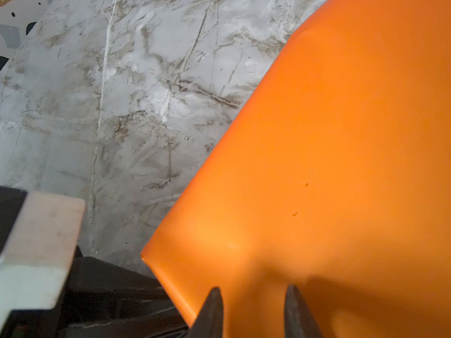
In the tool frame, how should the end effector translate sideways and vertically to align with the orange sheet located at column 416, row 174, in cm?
Right by 5.2cm; up by 4.4cm.
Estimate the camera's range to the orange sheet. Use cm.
8.5cm.
